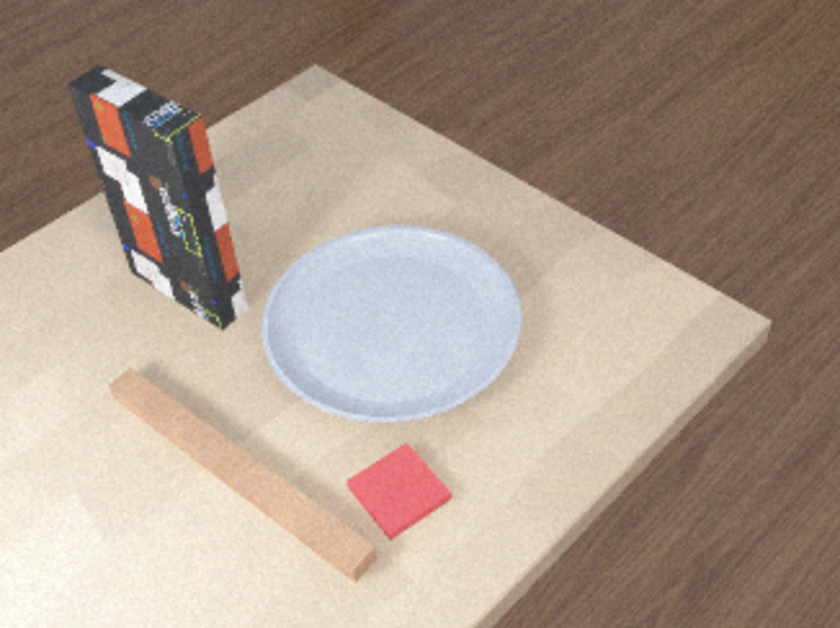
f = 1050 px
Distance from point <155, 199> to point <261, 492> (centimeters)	24.7
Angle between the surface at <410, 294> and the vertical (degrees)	90
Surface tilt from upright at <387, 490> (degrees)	90
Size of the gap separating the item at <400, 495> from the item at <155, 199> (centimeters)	19.5
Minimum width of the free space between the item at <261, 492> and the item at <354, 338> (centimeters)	6.3
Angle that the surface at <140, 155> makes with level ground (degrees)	90
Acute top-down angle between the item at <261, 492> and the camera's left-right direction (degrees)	38
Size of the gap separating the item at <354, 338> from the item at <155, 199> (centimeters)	2.1
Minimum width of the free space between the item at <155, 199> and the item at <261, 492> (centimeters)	8.2
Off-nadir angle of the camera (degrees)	42
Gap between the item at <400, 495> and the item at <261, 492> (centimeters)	1.7
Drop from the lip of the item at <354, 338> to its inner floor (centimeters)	1.2
